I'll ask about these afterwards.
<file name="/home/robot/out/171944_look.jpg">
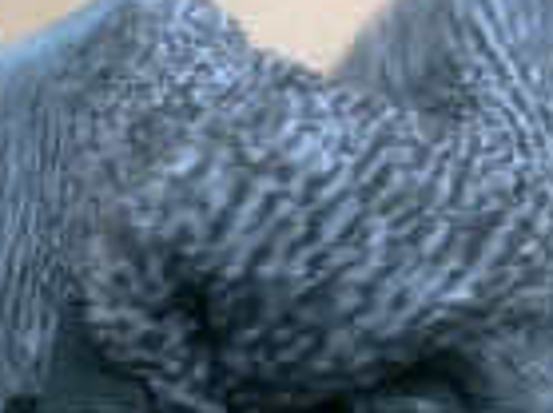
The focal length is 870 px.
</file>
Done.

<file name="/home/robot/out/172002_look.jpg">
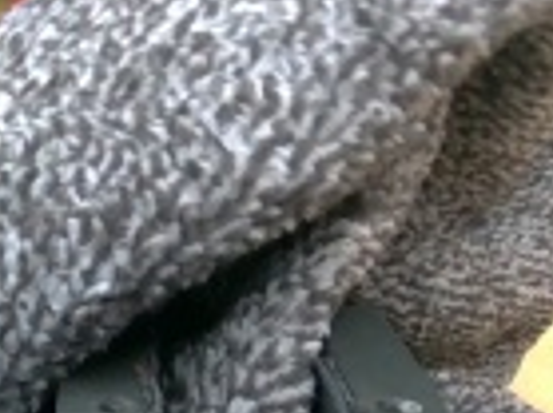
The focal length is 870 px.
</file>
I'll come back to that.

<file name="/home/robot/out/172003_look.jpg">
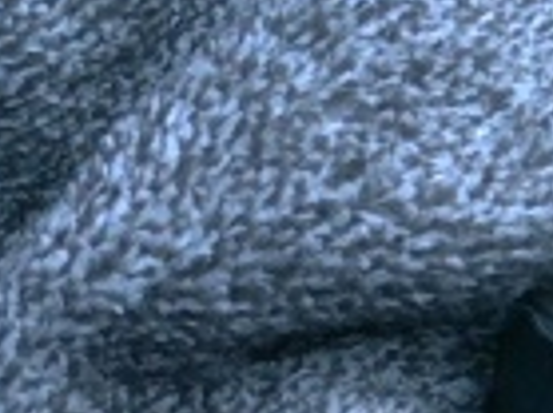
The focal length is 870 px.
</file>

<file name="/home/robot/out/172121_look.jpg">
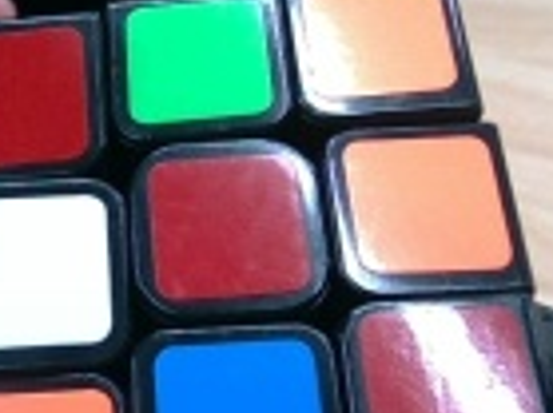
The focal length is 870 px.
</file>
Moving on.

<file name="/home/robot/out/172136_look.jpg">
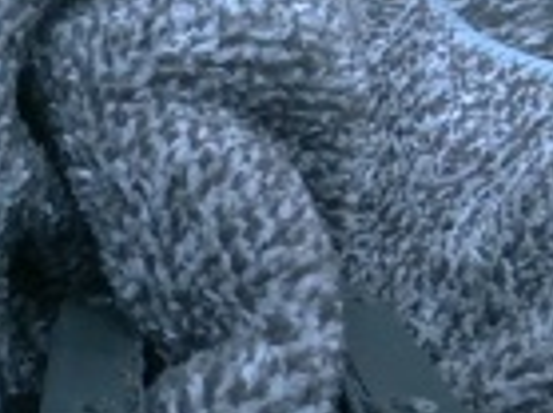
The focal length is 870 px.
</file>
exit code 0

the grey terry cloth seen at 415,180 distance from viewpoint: 11.0 centimetres
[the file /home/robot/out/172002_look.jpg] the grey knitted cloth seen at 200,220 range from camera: 7.9 centimetres
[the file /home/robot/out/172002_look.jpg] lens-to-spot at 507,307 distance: 13.1 centimetres
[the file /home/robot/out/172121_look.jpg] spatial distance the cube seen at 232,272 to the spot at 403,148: 2.2 centimetres
